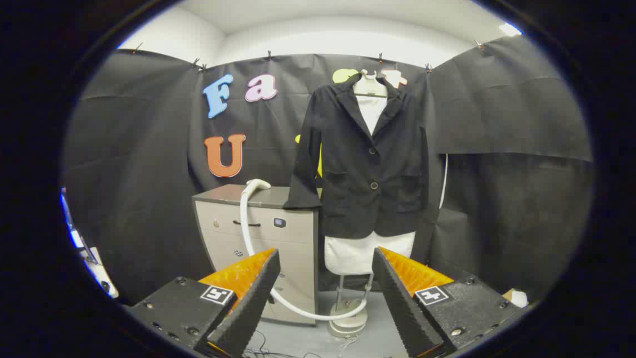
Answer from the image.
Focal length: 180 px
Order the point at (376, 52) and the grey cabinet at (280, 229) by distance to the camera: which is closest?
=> The grey cabinet at (280, 229).
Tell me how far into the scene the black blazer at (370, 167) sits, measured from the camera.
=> Roughly 528 mm.
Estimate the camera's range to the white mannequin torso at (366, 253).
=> Roughly 505 mm.
